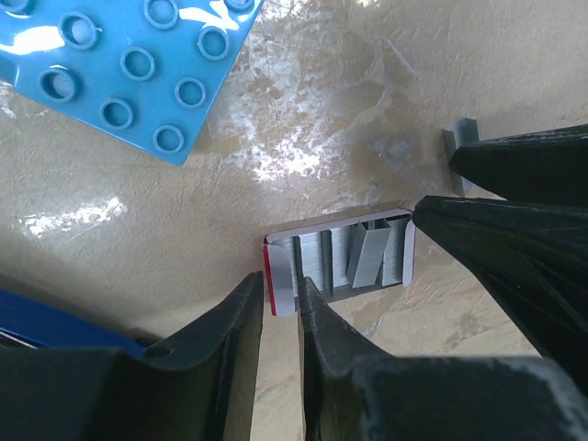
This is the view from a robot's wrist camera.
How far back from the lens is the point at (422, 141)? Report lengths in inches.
6.4 inches
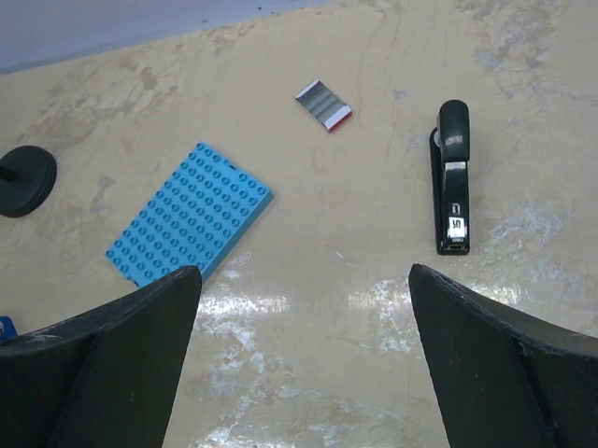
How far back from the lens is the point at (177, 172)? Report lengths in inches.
18.4 inches
